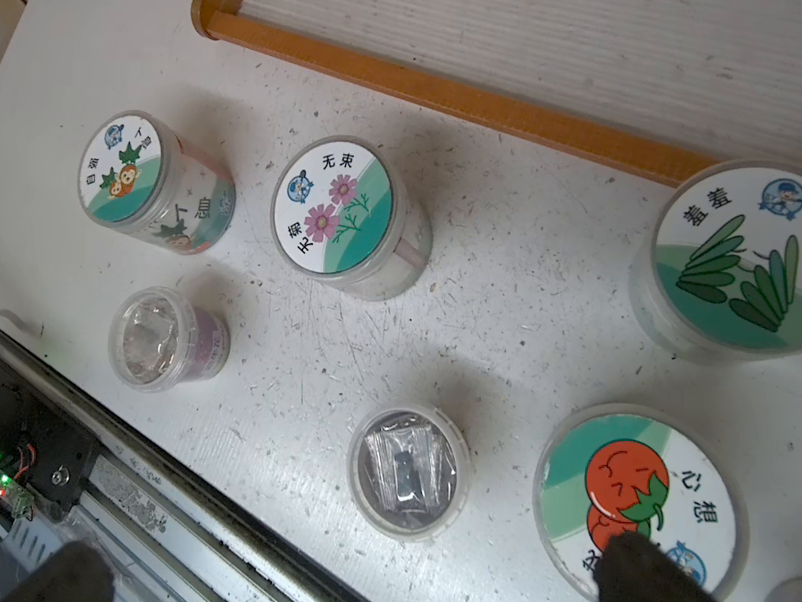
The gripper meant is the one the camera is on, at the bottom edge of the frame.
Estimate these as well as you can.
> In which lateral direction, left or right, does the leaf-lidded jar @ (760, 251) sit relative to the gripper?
right
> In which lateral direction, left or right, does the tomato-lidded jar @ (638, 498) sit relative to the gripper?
right
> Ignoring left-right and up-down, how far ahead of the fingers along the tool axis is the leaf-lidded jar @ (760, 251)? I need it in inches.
about 5.9 in
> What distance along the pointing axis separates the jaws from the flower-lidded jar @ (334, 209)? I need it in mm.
about 232 mm
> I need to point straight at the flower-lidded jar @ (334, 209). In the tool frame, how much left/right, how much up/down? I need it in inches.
0.2 in left, 0.8 in down
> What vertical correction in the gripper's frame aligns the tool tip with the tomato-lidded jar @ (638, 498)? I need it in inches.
3.8 in down
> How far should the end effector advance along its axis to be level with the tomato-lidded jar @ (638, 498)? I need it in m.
about 0.103 m
